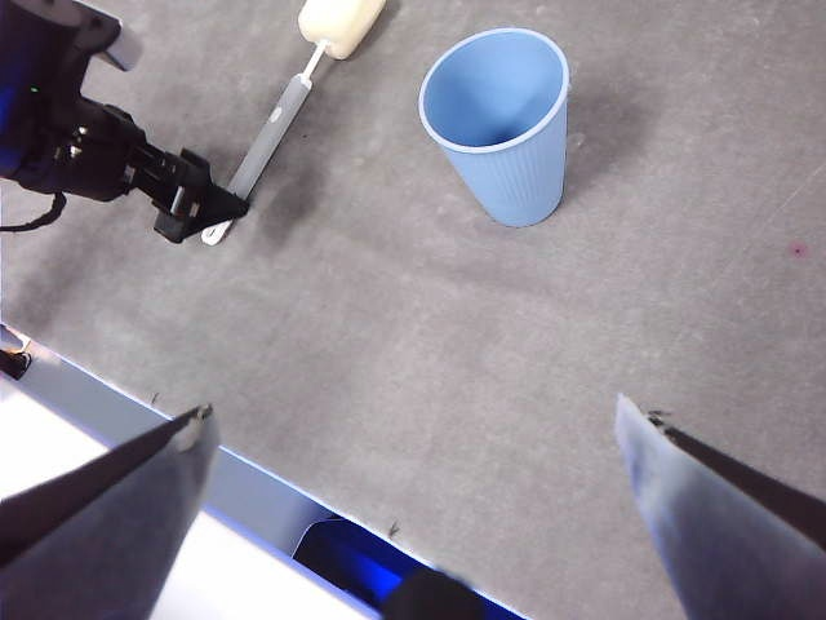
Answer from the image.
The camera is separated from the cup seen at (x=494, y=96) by 36.8 cm.
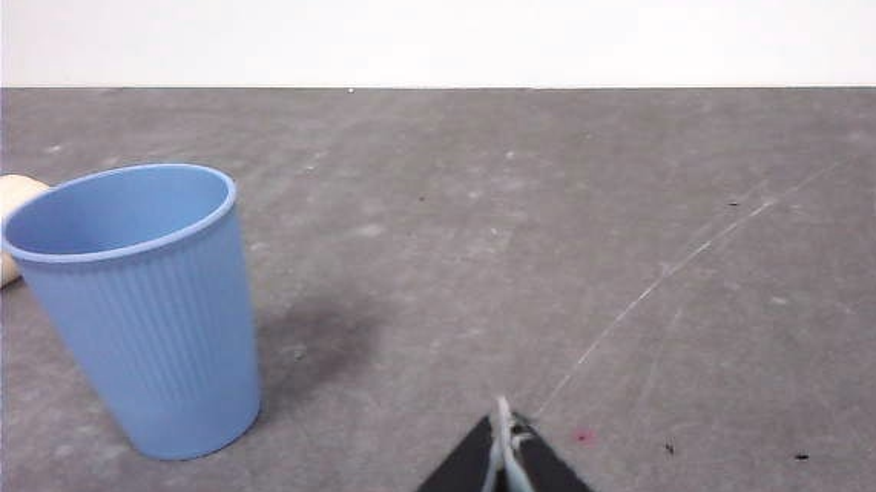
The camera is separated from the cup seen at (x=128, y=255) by 23.0 cm.
